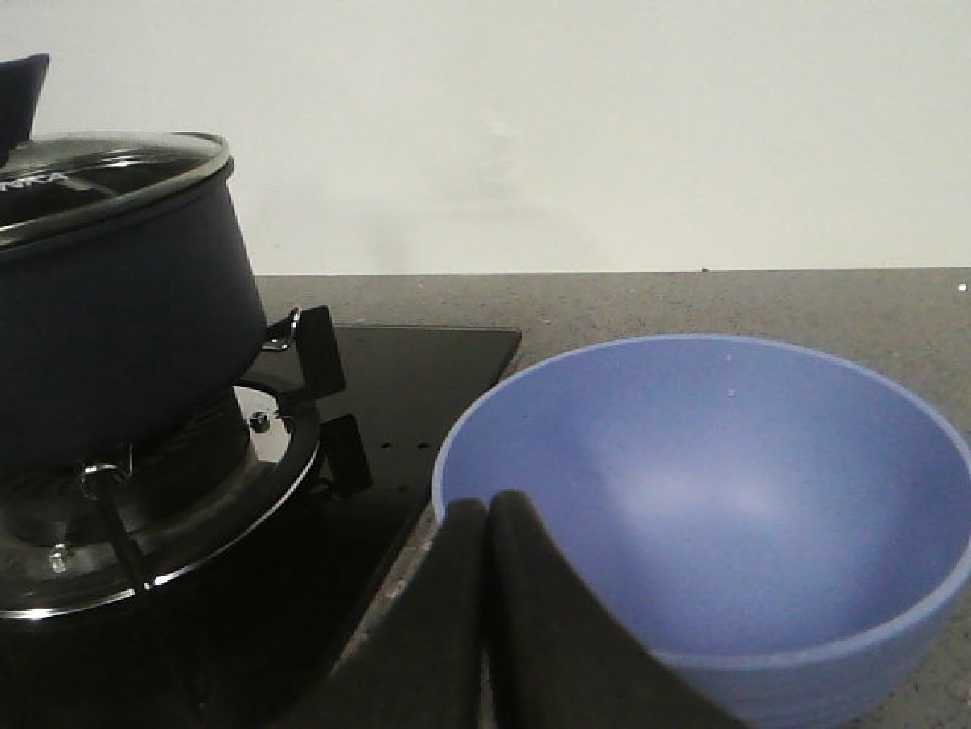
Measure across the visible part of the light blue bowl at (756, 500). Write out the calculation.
Actual size ≈ 14.8 cm
Opposite edges: (542, 363), (937, 631)
Size in the image = √((937 − 542)² + (631 − 363)²) = 477 px
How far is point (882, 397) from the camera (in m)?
0.231
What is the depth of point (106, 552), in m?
0.306
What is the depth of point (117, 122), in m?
0.597
